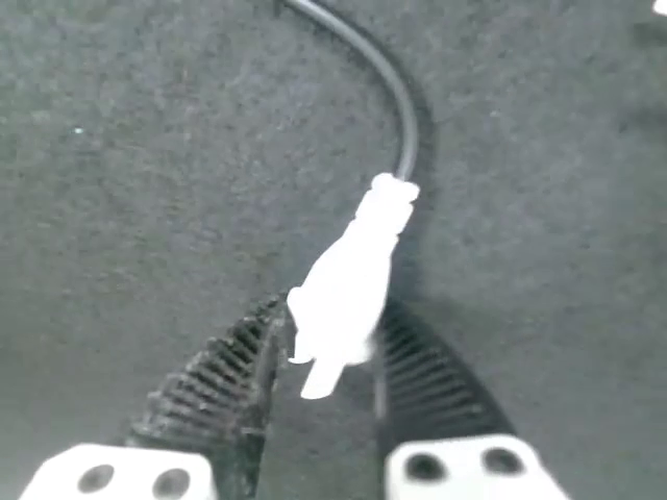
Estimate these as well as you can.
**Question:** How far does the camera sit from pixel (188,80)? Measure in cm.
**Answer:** Approx. 9.8 centimetres

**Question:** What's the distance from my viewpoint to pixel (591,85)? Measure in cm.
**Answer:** Approx. 9.5 centimetres

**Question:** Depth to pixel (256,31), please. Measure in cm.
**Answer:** Approx. 9.3 centimetres

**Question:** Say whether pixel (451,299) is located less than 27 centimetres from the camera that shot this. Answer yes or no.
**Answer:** Yes

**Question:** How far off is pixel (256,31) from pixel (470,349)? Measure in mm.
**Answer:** Approx. 93 millimetres

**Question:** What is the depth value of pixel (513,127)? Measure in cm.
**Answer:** Approx. 9.9 centimetres

